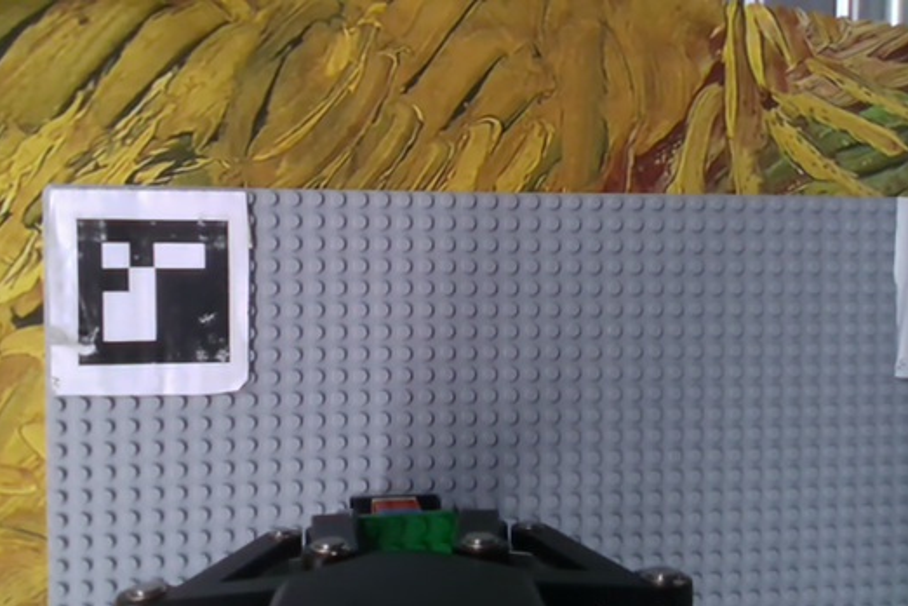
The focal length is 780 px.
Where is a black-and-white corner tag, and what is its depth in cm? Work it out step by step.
Pixel: (145, 244)
Edge pixels: (146, 188), (146, 394)
Apparent size = 394 − 188 = 206 px
Actual size ≈ 7.1 cm
Depth = focal length × actual size ÷ apparent size = 780 × 7.1 ÷ 206 = 26.9 cm
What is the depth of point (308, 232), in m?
0.280
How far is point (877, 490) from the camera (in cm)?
31.0
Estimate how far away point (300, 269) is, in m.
0.280
